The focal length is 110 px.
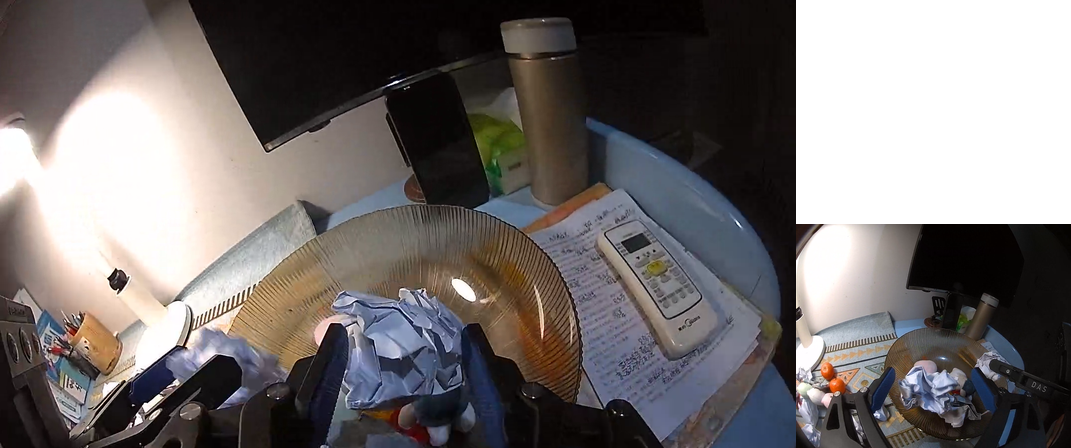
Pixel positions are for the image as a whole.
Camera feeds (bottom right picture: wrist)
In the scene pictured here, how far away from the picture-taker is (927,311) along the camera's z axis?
465 mm

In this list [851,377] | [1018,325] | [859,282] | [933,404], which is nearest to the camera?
[933,404]

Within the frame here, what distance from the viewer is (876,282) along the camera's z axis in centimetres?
27.2

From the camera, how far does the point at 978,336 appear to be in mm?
407

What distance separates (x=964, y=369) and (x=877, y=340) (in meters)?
0.27

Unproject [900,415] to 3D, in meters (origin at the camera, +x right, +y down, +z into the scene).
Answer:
(-0.061, 0.147, 0.158)

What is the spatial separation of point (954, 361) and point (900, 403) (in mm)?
209

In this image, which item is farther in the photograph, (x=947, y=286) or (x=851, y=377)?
(x=947, y=286)

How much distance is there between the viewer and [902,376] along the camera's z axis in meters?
0.20

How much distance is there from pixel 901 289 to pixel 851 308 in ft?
0.63

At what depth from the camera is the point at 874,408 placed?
0.06m

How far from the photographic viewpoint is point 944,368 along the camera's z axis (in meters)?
0.28

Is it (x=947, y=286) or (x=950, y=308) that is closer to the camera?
(x=947, y=286)

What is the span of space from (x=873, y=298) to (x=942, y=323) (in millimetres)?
260

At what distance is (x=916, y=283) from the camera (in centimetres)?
24.8

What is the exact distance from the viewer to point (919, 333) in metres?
0.27

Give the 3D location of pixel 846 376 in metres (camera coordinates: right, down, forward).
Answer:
(-0.204, 0.089, 0.178)
